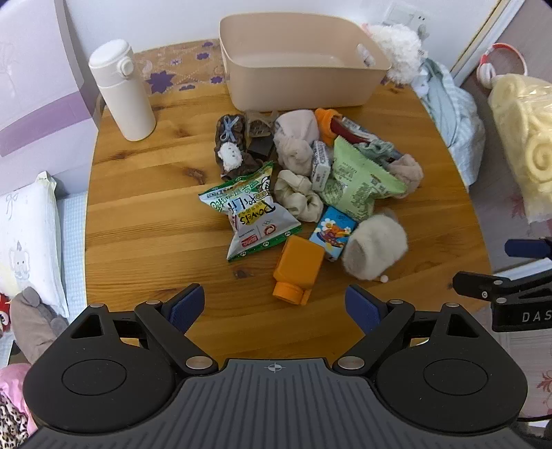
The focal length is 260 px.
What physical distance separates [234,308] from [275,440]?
0.29 meters

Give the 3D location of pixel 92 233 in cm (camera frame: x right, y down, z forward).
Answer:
(-28.9, 0.1, 32.2)

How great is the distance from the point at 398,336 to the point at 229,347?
0.899ft

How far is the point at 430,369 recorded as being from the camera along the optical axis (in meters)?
0.05

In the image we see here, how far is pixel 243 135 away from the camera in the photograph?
358mm

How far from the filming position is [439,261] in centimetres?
38.7

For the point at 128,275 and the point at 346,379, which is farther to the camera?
the point at 128,275

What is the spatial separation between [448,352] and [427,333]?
0.03 m

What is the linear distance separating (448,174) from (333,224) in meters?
0.32

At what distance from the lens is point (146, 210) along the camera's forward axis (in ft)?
1.12

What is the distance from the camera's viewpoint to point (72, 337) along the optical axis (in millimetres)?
62

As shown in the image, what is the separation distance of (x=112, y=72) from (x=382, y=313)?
13.78 inches

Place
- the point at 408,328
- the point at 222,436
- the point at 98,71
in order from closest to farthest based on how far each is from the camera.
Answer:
the point at 222,436 < the point at 408,328 < the point at 98,71

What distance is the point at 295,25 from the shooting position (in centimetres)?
42.7

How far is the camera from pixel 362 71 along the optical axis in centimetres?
34.8

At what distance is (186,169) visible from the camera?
0.36 meters

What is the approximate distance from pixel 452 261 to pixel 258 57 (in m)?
0.58

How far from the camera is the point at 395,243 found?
1.070 ft

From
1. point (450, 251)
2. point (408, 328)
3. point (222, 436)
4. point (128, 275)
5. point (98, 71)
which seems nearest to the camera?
point (222, 436)

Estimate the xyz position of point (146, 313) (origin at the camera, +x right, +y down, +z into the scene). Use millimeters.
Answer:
(-51, 31, 85)

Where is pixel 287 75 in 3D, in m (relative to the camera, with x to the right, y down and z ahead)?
(0.012, -0.238, 0.339)

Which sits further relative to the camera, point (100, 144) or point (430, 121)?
point (430, 121)

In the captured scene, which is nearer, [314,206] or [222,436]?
[222,436]
